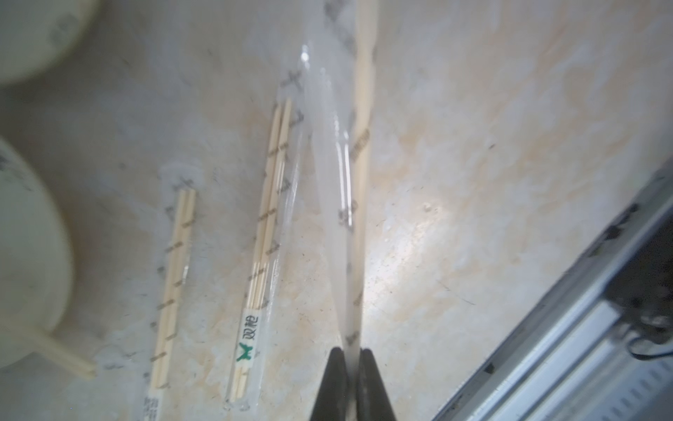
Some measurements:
1. How far does the point at column 160, row 108 lie from the point of view of this shot?
roughly 5.1 in
2. How far does the point at column 476, row 55 lie from the point of view of this shot?
roughly 5.5 in
3. How far does the point at column 401, row 71 lie from the point of view of this shot?
roughly 5.4 in
4. How far does the point at column 614, row 18 lie from the point of view of this shot?
roughly 5.6 in
5. How far does the point at column 608, row 343 lie from the point of view of this shot?
roughly 7.6 in
6. How far does the point at column 554, row 368 lie from the point of view of this shot?
roughly 7.7 in
7. I want to know how far the point at column 541, row 89 is from the camera.
roughly 5.8 in
8. Distance between the point at column 614, row 18 and the point at column 476, row 55 please
roughly 3.4 in
